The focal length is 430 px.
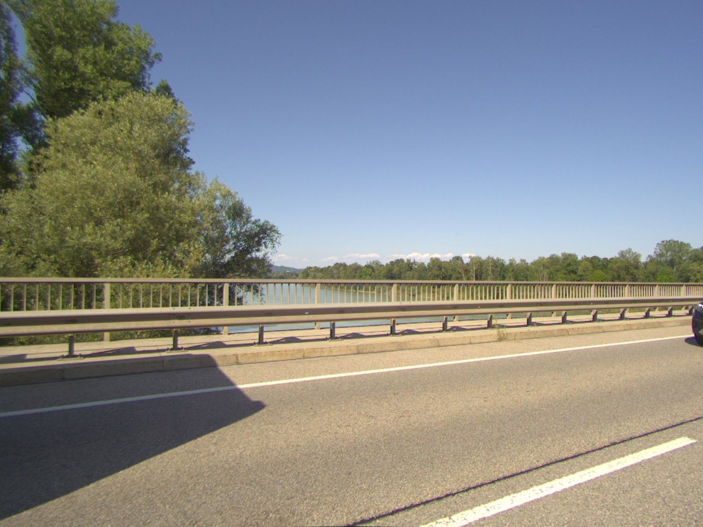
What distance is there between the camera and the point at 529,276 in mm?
12126

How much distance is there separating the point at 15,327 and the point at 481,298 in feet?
26.0

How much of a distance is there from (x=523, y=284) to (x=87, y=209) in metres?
11.0

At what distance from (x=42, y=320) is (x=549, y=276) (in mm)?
11983

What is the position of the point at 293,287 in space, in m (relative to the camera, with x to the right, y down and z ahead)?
(-1.17, 0.46, 8.72)

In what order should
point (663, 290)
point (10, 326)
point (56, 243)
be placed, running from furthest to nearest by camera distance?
point (663, 290), point (56, 243), point (10, 326)

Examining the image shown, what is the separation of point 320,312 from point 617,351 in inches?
213

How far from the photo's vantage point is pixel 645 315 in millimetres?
12471

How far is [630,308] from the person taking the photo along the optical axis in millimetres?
14330

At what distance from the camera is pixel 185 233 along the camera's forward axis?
996 cm

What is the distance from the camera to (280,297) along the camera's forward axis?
862 cm

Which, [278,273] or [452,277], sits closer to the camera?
[278,273]

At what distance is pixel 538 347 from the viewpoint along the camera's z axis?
796cm

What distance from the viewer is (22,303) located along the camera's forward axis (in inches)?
260

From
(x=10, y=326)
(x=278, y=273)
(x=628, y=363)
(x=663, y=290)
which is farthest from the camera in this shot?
(x=663, y=290)

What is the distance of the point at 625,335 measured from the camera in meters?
9.76

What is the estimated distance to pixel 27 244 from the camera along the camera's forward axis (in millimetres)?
8686

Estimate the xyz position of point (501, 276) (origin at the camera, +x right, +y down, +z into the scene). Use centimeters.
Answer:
(403, 34, 1161)

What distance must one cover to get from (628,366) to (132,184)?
983 centimetres

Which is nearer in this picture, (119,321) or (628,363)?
(119,321)

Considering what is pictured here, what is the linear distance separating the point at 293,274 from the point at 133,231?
3648 millimetres

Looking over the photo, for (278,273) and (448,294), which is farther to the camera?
(448,294)

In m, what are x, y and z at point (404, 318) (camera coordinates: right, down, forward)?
(1.25, 1.24, 10.17)
